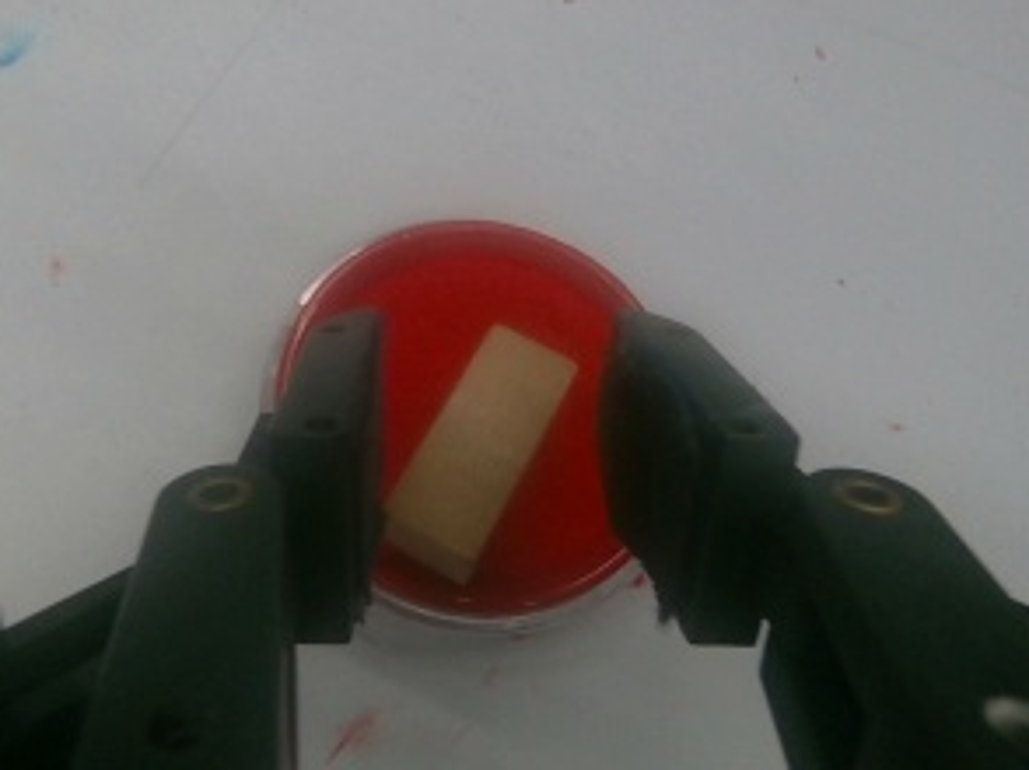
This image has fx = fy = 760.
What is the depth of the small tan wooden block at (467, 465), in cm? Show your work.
Physical size ≈ 4.0 cm
Edges: (418, 558), (533, 342)
Size in the image = sqrt((533 - 418)^2 + (558 - 342)^2) = 245 px
Depth = focal length * physical size / size in the image = 760 * 4.0 / 245 = 12.4 cm
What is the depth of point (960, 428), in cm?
16.5
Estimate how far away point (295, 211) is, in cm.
16.8
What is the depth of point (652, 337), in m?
0.094
